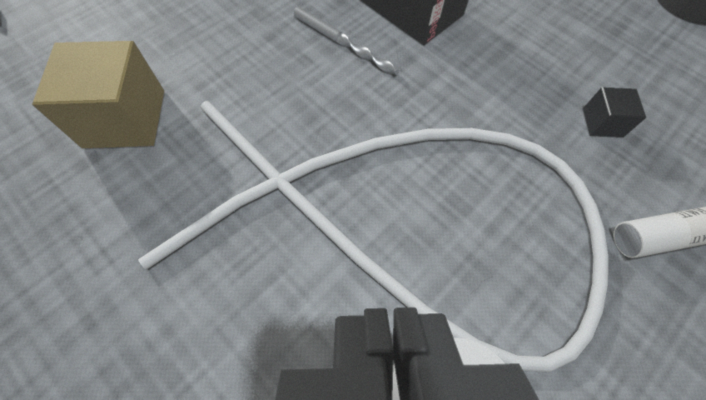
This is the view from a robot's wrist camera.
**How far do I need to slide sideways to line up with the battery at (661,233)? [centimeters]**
Right: 13.9cm

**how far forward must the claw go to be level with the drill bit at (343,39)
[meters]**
0.188m

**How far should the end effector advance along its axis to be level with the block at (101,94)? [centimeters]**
10.7cm

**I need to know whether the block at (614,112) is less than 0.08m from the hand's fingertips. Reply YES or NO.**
NO

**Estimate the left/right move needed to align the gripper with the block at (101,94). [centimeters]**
Left: 13.0cm

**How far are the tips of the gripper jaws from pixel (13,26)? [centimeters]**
32.1cm

